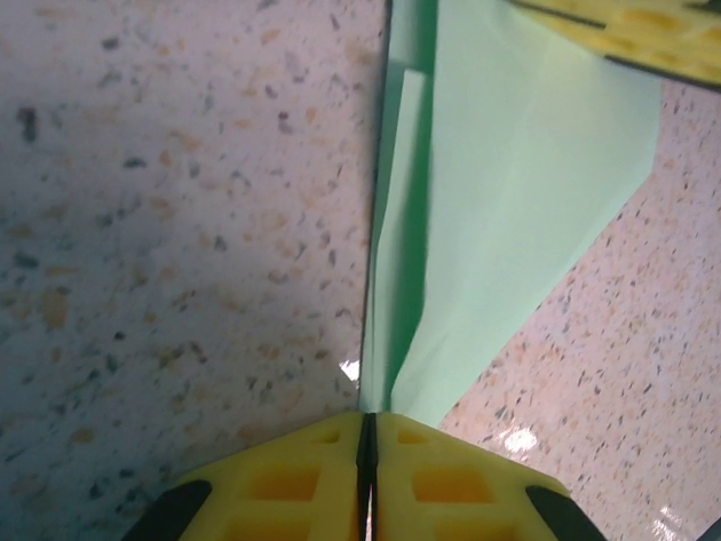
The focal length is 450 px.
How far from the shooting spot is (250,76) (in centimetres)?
7.0

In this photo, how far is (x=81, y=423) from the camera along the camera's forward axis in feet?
0.216

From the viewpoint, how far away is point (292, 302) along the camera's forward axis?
0.081 m

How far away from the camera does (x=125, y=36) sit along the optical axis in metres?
0.061

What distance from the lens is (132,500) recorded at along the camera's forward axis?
0.072 m

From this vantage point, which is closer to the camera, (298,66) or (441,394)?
(298,66)

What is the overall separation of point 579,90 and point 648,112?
0.034m

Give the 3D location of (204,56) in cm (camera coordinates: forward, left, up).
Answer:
(6.6, 2.3, 3.2)

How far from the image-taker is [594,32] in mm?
95

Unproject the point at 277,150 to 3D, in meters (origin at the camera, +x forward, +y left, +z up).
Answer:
(0.075, 0.014, 0.020)

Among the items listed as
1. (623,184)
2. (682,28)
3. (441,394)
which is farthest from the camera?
(623,184)

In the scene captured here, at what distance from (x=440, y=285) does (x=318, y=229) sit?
1.27 inches

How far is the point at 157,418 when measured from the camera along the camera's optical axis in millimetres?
72

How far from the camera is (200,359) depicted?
0.074m

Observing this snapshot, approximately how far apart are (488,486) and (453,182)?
5.9 centimetres

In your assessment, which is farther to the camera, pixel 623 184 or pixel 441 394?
pixel 623 184
